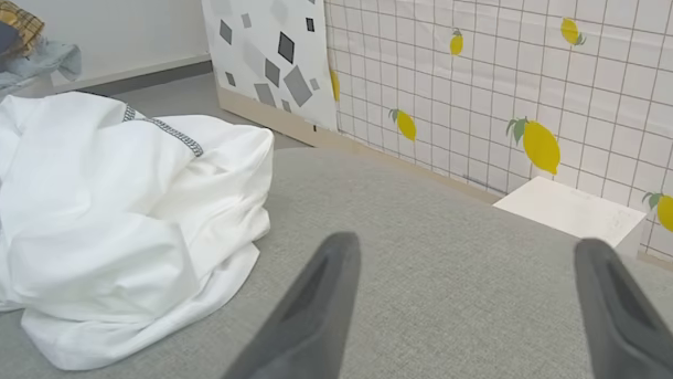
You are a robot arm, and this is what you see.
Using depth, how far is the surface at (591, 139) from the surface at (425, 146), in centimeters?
39.6 cm

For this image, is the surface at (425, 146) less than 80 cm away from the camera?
no

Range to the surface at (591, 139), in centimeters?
87.7 cm

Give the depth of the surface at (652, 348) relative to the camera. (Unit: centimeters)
7.2 cm

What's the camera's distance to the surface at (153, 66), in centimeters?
211.8 cm

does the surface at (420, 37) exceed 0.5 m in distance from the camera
yes

